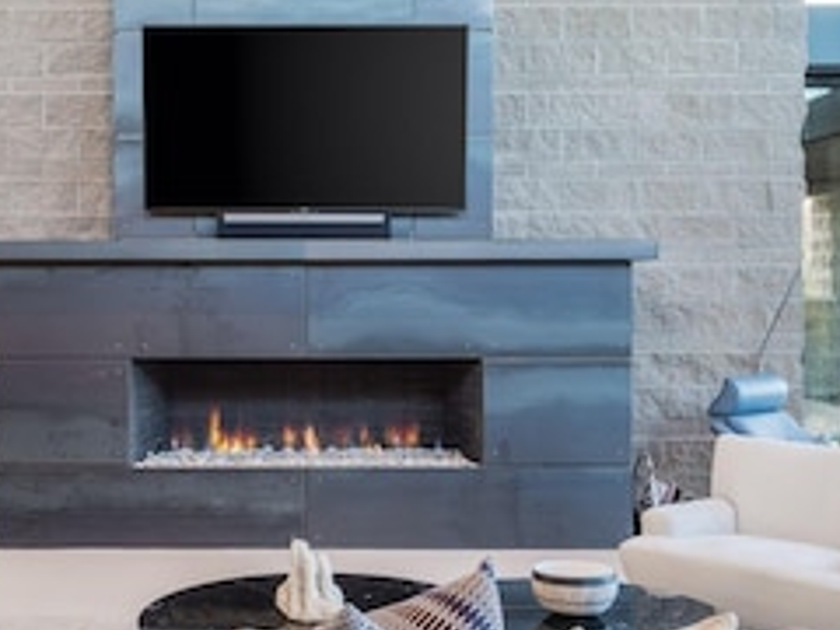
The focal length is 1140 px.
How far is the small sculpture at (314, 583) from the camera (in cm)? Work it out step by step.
Edge pixels: (305, 540), (305, 626)
True size ≈ 21.6 cm
Size in pixels = 626 - 540 = 86 px
Depth = focal length * true size / size in pixels = 1140 * 21.6 / 86 = 286.3 cm
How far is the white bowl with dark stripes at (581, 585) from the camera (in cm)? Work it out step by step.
Edge pixels: (530, 588), (620, 590)
True size ≈ 22.5 cm
Size in pixels = sqrt((620 - 530)^2 + (590 - 588)^2) = 90 px
Depth = focal length * true size / size in pixels = 1140 * 22.5 / 90 = 285.0 cm
